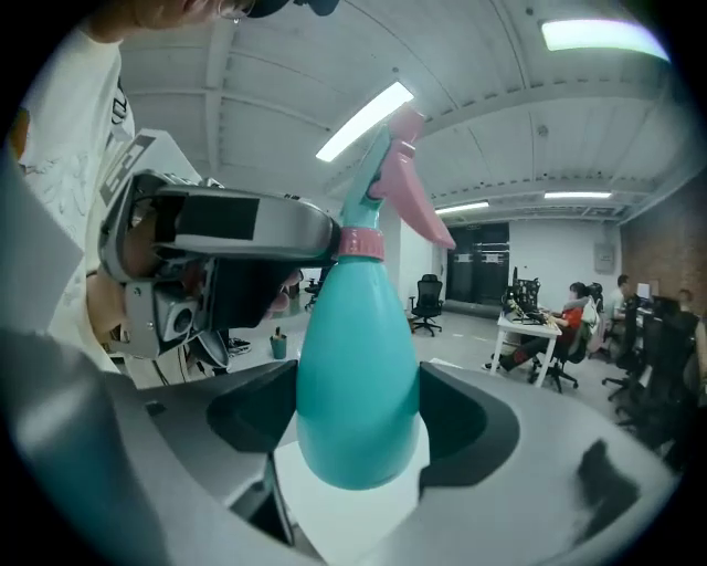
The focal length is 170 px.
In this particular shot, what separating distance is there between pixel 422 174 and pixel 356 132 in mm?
1806

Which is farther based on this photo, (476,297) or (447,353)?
(476,297)

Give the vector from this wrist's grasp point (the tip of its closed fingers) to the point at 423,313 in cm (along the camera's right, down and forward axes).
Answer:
(130.0, 51.4, 298.7)

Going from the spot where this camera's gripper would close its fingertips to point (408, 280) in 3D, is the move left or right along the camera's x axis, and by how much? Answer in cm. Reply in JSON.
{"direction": "right", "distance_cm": 116.0}

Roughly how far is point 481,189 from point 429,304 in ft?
8.43

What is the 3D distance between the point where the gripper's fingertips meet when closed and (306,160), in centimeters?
302.8

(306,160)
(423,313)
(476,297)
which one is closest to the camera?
(306,160)

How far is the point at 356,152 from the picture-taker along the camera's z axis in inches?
80.22

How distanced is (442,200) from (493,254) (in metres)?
2.33

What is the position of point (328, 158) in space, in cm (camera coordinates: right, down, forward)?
(-32.7, -143.6, 162.5)

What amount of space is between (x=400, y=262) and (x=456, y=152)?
2253 millimetres

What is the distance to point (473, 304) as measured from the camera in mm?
4463

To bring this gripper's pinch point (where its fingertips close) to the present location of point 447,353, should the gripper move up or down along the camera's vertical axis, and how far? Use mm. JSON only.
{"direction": "down", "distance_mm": 1034}

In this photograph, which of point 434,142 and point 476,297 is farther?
point 476,297

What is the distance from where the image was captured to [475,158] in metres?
1.79

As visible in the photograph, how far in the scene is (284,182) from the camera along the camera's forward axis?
2.74 m

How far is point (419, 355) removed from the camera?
7.704 ft

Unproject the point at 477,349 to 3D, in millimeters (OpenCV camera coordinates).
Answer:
(2008, 1093, 2318)

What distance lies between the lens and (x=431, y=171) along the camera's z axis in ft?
7.81

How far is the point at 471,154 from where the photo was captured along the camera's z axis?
5.654ft

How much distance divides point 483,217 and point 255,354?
5.66m

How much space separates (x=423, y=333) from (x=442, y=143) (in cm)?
325.4

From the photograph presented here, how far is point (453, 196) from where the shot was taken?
3009 millimetres

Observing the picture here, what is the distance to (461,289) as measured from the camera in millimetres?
4784

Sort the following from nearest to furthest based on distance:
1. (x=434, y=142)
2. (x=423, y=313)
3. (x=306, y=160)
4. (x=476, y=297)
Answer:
(x=434, y=142)
(x=306, y=160)
(x=423, y=313)
(x=476, y=297)

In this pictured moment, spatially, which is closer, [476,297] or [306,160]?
[306,160]

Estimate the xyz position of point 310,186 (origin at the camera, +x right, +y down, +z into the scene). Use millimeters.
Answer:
(-934, -1980, 3015)
